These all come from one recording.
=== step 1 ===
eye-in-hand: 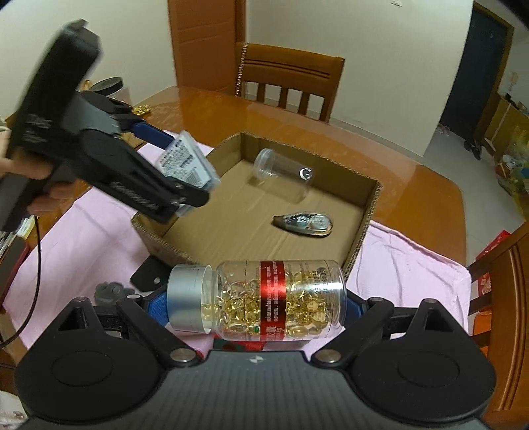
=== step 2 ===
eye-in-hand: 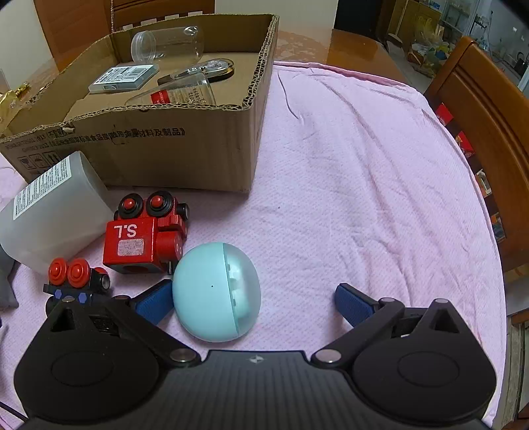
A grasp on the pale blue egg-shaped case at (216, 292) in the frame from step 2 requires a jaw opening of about 0.046m.
